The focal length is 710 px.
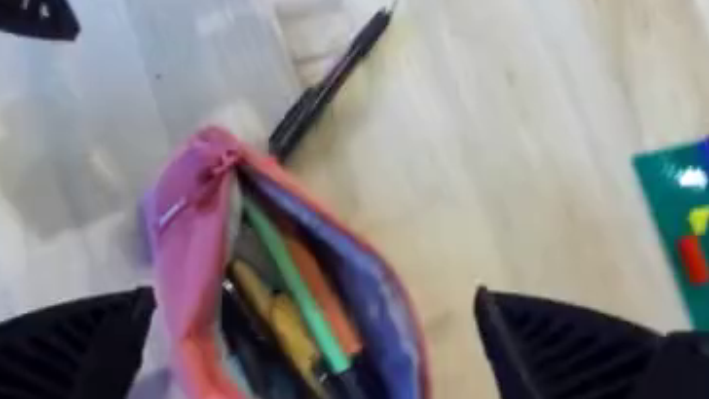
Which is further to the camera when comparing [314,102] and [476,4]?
[476,4]

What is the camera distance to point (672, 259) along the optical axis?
1.633ft

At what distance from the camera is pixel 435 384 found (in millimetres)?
433

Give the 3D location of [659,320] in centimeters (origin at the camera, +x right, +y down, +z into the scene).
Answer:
(20.2, 8.1, 48.5)

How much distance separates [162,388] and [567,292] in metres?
0.264

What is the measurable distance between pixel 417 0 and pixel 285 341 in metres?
0.258

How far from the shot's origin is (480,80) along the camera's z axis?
19.59 inches

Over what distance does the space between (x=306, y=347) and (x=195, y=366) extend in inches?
2.72

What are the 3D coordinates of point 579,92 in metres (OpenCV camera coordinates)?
(0.157, -0.075, 0.516)

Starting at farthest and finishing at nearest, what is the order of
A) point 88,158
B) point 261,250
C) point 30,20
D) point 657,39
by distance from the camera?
point 657,39
point 88,158
point 261,250
point 30,20

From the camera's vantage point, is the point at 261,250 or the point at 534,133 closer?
the point at 261,250

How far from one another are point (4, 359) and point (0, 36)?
33.3cm

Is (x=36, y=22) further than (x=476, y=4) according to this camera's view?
No

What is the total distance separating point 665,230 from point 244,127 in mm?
294

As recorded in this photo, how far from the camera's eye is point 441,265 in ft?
1.489

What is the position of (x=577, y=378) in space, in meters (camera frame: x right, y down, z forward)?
(0.044, 0.035, 0.141)

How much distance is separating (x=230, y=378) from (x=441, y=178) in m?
0.204

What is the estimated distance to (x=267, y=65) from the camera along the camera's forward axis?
0.457 meters

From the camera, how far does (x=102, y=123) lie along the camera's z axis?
41.9 centimetres

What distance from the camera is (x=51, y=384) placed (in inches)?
5.43

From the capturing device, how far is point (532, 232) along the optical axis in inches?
18.80

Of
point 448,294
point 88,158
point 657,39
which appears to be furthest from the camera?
point 657,39

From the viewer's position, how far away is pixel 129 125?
1.388 feet
